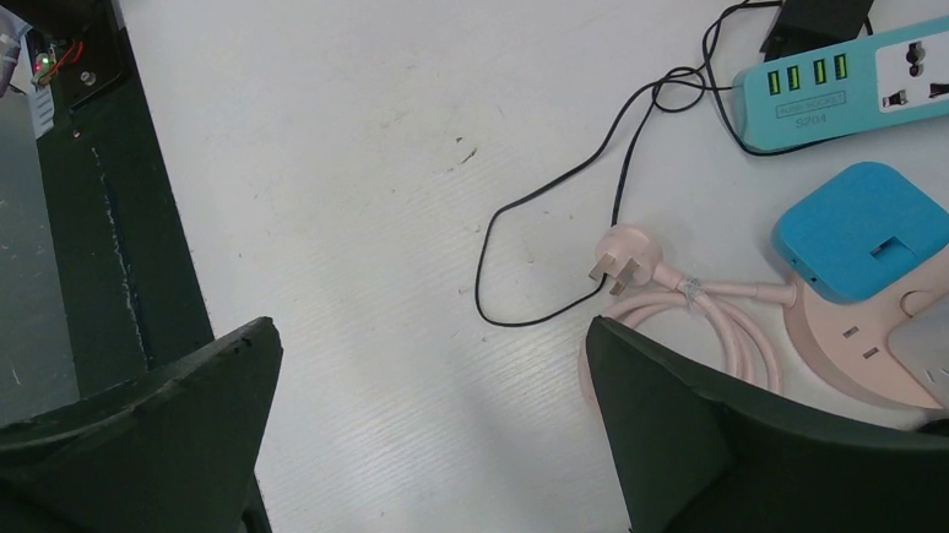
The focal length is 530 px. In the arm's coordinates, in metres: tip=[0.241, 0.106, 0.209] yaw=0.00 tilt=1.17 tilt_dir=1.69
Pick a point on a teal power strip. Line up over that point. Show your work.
Teal power strip: pixel (869, 83)
Spot straight below the gripper: (523, 377)
Offset right in the image: about 0.195 m
Offset up in the image: about 0.144 m
Image right, in the arm's axes = (cos(yaw), sin(yaw)) = (cos(0.00), sin(0.00)) = (1.000, 0.000)
Image up, in the arm's axes = (-sin(yaw), cos(yaw)) = (0.000, 1.000)
Move = offset right * image right + offset up * image up = 0.195 * (1.000, 0.000) + 0.144 * (0.000, 1.000) = (0.195, 0.144) m
Target = tip + move = (0.241, 0.106) + (0.195, 0.144) = (0.436, 0.250) m
Length of the move = sqrt(0.195^2 + 0.144^2) = 0.242 m
Lined up before the move (within 0.02 m)? 0.242 >= 0.02, so no
